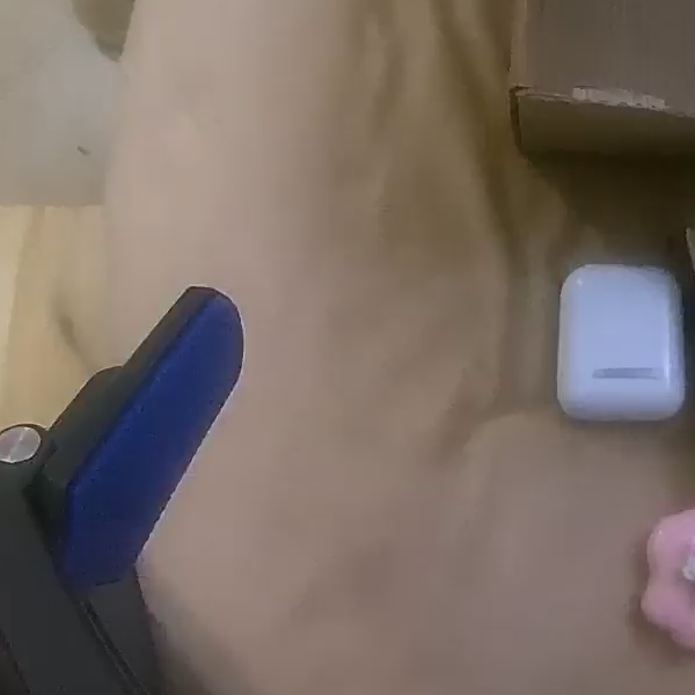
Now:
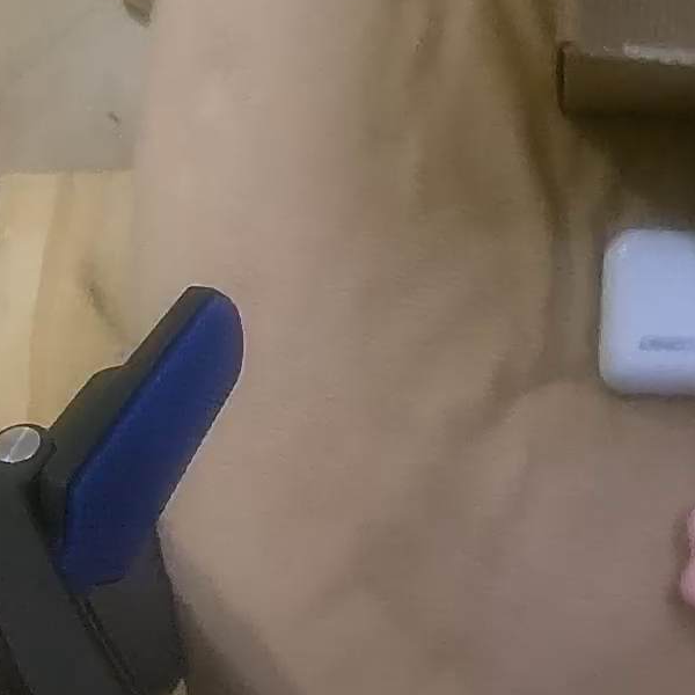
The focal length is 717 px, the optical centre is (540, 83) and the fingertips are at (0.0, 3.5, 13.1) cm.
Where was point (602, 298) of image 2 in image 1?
[559, 330]
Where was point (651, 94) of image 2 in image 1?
[603, 135]
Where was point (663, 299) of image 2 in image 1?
[618, 331]
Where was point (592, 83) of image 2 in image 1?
[546, 125]
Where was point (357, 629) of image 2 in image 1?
[331, 646]
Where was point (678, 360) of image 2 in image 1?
[633, 389]
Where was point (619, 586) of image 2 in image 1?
[582, 605]
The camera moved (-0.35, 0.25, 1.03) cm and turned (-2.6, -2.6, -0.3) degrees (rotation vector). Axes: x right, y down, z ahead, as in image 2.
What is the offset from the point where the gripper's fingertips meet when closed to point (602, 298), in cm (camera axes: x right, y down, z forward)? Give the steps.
Same point in image 1: (559, 330)
Lens distortion: too large to triangulate
Estimated depth ≈ 22.4 cm
Right of the camera ≈ 2.0 cm
Down from the camera ≈ 6.9 cm
Offset = (right, down, depth) − fingertips = (2.0, 6.9, 22.4) − (0.0, 3.5, 13.1) = (2.0, 3.4, 9.3) cm
If I closed now, would that point be between the fingertips? no
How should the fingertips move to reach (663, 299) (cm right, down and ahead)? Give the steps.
Same point in image 1: (618, 331)
Lens distortion: too large to triangulate
Estimated depth ≈ 21.7 cm
Right of the camera ≈ 3.9 cm
Down from the camera ≈ 6.8 cm
Offset = (right, down, depth) − fingertips = (3.9, 6.8, 21.7) − (0.0, 3.5, 13.1) = (3.9, 3.3, 8.6) cm
If I closed now, would that point be between the fingertips? no
